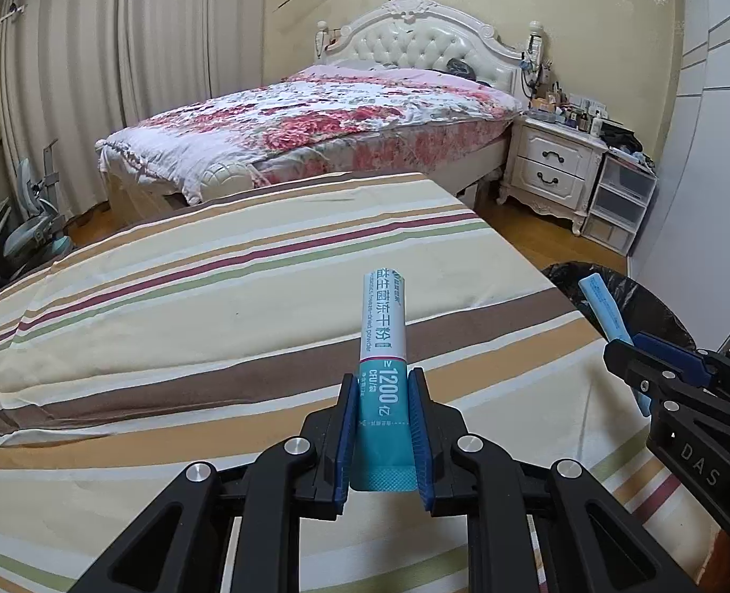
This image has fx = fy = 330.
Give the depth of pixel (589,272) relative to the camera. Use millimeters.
Around 386 mm.

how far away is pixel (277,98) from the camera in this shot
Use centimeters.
Around 118.2 cm.

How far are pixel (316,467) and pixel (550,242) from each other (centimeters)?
Around 174.5 cm.

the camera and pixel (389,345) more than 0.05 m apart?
Yes.

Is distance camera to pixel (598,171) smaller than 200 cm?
Yes.

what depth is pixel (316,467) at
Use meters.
Around 0.072 m.

